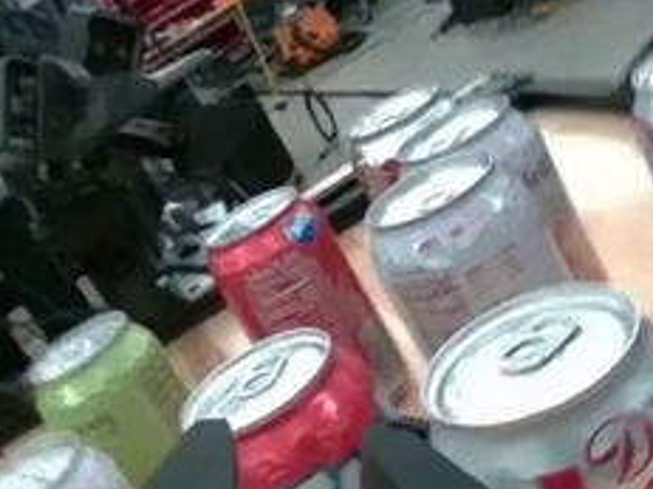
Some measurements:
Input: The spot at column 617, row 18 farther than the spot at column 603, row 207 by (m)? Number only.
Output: 3.115
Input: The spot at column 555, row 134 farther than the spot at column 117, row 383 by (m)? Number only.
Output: 0.255
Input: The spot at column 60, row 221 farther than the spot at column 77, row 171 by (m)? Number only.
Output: 0.092
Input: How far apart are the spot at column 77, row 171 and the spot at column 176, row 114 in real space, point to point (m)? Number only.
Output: 0.078
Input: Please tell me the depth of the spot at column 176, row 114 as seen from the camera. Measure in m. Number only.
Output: 0.616
